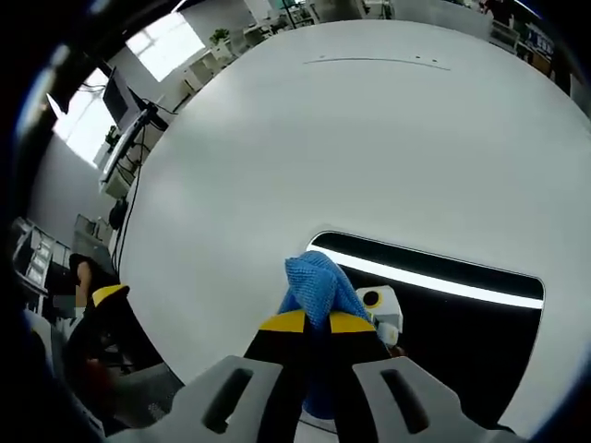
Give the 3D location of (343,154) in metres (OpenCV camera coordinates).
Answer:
(0.040, -0.073, 0.192)

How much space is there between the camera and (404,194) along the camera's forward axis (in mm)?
155

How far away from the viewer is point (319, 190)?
0.600 feet

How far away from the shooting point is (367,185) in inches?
6.68

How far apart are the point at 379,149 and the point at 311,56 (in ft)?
1.222

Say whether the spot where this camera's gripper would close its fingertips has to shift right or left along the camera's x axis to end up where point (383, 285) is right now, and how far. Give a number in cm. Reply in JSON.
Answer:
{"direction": "right", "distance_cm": 4.5}

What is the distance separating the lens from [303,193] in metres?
0.187

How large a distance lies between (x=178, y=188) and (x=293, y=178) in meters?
0.214

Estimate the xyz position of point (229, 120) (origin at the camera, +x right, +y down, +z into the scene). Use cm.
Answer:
(-14.0, -19.2, 30.4)

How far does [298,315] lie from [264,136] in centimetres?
23.3

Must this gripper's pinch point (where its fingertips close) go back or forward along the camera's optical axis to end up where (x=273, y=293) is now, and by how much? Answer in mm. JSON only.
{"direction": "forward", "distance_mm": 30}

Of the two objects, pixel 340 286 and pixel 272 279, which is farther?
pixel 272 279

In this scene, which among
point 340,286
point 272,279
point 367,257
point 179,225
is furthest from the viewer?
point 179,225

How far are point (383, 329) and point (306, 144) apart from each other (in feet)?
0.660

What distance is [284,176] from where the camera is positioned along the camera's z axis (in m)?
0.203

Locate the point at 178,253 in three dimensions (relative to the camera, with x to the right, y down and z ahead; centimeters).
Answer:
(-16.6, 3.9, 21.6)

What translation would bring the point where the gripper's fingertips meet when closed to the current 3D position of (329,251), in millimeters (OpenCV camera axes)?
(8, -34, 24)

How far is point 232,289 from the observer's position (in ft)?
0.563

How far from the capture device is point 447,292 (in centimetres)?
10.9

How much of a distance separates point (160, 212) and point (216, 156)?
0.146 m

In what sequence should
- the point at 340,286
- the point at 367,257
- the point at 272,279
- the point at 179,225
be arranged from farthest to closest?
1. the point at 179,225
2. the point at 272,279
3. the point at 367,257
4. the point at 340,286

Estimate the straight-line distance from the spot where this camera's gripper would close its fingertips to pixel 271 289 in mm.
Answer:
52

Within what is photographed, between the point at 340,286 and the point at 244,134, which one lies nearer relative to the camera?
the point at 340,286

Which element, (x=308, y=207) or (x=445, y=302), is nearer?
(x=445, y=302)

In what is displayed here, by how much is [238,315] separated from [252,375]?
0.121 metres

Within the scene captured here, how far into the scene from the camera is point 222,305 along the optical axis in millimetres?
168

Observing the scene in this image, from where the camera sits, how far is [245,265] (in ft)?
0.580
